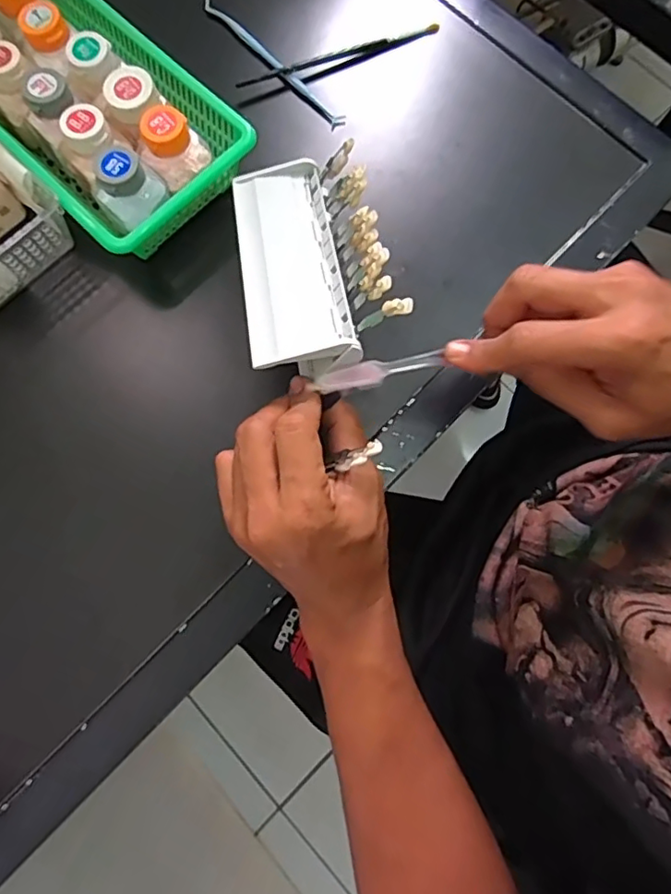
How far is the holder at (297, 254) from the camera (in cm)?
37.1
